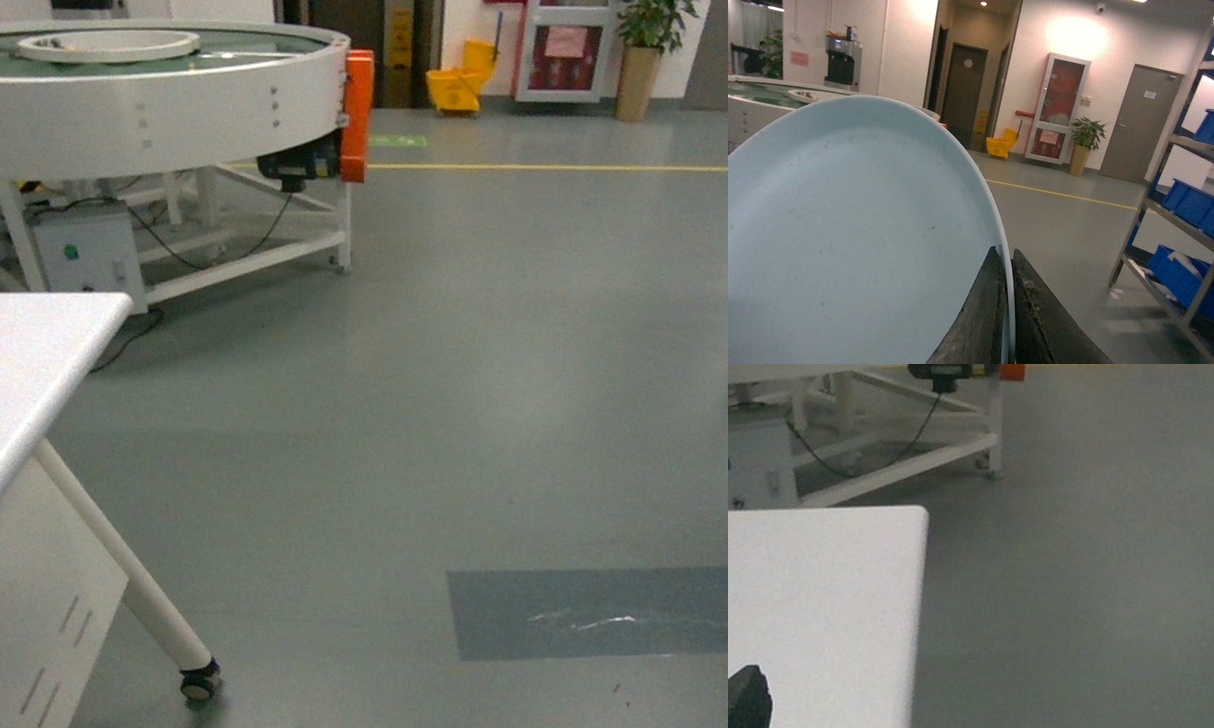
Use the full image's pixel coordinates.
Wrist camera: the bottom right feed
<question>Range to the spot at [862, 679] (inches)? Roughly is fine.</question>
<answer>The camera is 19 inches from the spot at [862, 679].</answer>
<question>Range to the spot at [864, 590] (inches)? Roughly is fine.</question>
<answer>The camera is 22 inches from the spot at [864, 590].</answer>
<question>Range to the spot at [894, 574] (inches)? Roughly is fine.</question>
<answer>The camera is 23 inches from the spot at [894, 574].</answer>
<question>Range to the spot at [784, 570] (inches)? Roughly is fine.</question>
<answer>The camera is 24 inches from the spot at [784, 570].</answer>
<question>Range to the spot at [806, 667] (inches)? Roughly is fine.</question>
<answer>The camera is 19 inches from the spot at [806, 667].</answer>
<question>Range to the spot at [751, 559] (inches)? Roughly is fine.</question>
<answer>The camera is 24 inches from the spot at [751, 559].</answer>
